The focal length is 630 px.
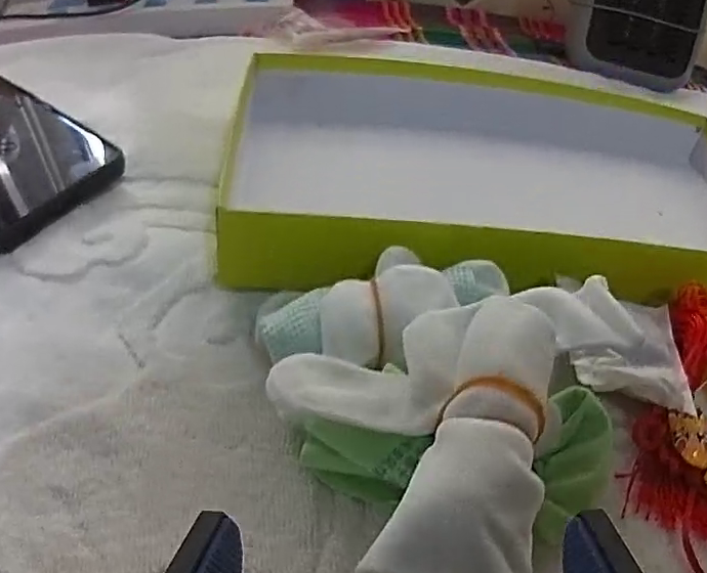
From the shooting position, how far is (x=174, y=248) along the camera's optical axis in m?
0.247

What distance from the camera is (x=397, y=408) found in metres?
0.165

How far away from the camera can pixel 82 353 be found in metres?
0.205

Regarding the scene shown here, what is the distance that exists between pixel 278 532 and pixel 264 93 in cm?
23.4

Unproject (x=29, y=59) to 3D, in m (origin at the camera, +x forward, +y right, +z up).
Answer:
(0.380, -0.226, 0.163)

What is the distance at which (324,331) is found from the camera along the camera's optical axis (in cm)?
18.4

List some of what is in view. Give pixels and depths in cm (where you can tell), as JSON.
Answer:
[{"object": "black phone", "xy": [12, 159], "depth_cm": 27.2}, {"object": "white tissue", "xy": [627, 339], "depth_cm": 17.1}, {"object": "rubber band", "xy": [503, 389]}, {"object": "empty lime-green box lid", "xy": [235, 251], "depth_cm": 21.8}, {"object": "small grey heater", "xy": [642, 5], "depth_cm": 44.2}]

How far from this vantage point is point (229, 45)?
0.412m

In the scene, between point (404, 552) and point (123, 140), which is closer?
point (404, 552)

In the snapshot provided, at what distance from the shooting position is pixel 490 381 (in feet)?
0.488

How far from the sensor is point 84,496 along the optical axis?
16.5cm

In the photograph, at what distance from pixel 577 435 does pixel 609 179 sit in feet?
0.635

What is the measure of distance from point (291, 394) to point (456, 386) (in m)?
0.044

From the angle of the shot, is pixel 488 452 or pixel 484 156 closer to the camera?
pixel 488 452

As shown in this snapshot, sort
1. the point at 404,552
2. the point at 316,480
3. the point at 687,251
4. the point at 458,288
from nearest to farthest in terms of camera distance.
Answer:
the point at 404,552 < the point at 316,480 < the point at 458,288 < the point at 687,251

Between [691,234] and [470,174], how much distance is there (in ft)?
0.387

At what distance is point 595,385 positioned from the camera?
0.185m

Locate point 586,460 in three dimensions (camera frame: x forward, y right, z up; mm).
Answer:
(169, 67, -50)
